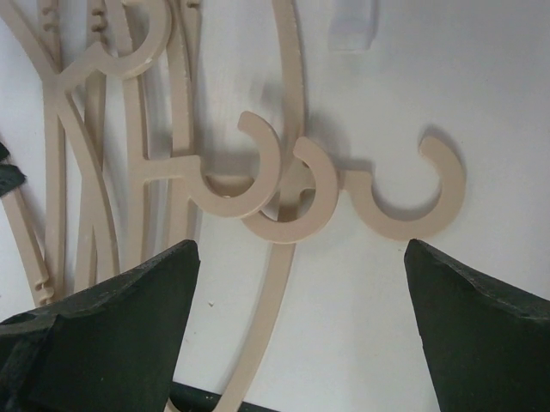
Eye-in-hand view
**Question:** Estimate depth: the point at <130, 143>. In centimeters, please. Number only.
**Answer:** 30.4

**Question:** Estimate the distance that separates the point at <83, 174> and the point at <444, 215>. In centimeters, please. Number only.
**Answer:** 29.5

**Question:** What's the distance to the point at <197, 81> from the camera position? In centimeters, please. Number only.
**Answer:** 30.7

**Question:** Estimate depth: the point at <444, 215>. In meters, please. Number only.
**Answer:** 0.246

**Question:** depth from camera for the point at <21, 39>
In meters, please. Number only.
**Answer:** 0.358

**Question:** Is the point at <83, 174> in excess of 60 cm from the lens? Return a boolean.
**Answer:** false

